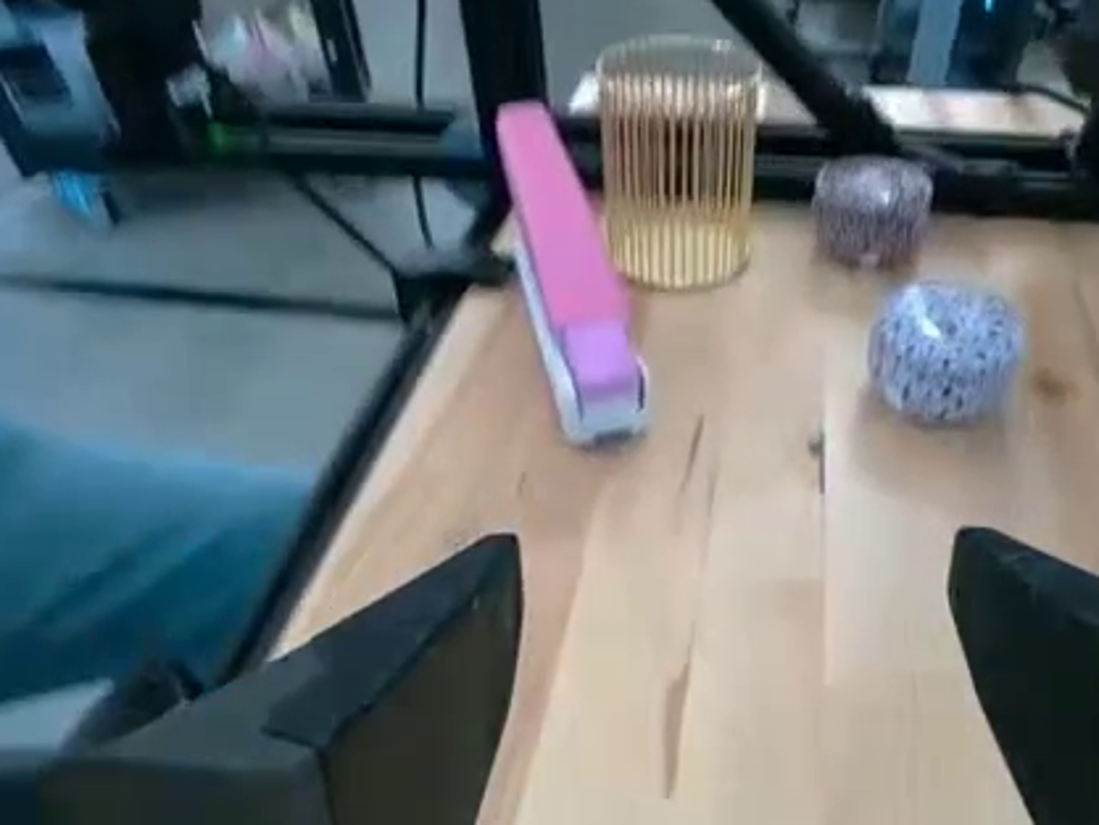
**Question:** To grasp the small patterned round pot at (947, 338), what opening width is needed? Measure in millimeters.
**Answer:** 58 millimeters.

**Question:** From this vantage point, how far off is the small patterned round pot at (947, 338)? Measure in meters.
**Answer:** 0.344 meters.

